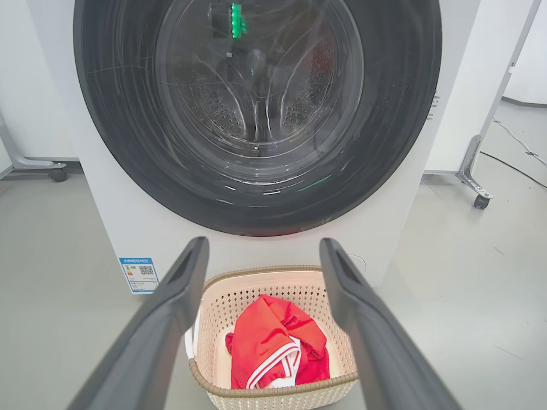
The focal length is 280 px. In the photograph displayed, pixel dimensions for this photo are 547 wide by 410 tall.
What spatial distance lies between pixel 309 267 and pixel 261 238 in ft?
0.350

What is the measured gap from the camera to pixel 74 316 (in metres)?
0.568

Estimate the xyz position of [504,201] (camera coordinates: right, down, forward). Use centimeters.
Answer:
(89.6, -1.4, 107.0)

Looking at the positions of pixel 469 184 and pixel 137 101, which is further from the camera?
pixel 469 184

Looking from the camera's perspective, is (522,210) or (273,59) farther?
(522,210)

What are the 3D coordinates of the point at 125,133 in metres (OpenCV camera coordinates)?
(-0.203, -0.097, 0.375)

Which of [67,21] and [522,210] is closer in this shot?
[67,21]

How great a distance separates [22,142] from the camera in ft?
3.035

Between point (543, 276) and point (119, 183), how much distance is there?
104.8cm

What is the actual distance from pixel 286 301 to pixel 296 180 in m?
0.227

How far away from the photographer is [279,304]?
0.494 meters

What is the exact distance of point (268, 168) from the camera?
48.2cm

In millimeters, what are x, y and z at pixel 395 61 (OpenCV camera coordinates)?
(158, -185, 356)

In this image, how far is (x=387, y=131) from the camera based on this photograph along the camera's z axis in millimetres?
396

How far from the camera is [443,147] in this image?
106.9 centimetres

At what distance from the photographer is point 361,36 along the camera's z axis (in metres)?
0.365

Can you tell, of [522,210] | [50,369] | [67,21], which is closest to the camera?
[67,21]

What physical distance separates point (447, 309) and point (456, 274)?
0.141 m

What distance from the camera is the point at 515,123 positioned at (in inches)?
82.77

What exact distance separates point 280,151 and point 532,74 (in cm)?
349.9

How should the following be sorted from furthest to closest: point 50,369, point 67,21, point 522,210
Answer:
1. point 522,210
2. point 50,369
3. point 67,21

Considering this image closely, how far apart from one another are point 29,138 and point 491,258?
1514 mm

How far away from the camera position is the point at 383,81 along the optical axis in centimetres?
37.3
